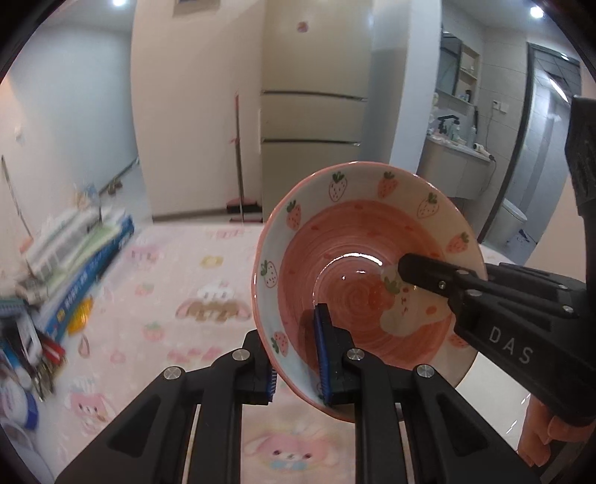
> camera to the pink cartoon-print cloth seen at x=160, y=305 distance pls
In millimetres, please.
258 millimetres, roughly.
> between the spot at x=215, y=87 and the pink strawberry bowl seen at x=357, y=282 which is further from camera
The spot at x=215, y=87, it's more distant.
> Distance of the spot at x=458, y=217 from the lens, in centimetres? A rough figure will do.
Roughly 11 centimetres from the viewpoint.
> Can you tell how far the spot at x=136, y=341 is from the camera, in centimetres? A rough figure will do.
Roughly 21 centimetres.
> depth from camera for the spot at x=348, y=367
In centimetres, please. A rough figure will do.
Somewhere near 7 centimetres.
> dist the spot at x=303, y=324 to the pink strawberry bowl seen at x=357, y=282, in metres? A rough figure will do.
Estimated: 0.05 metres.
